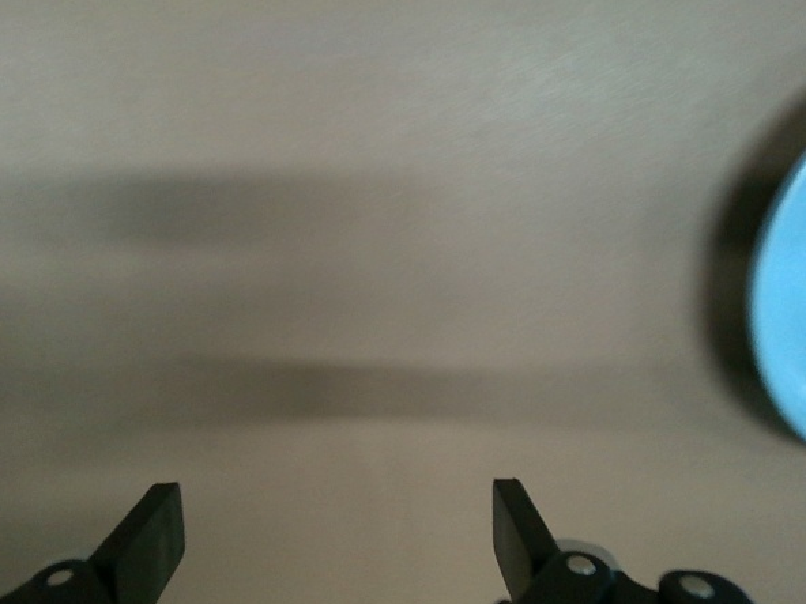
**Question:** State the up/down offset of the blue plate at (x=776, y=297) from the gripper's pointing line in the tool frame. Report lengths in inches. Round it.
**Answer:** 2 inches up.

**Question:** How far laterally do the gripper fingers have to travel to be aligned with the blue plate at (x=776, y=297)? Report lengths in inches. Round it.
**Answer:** 7 inches right.

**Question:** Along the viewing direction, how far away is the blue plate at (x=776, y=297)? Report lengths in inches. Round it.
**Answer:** ~9 inches.

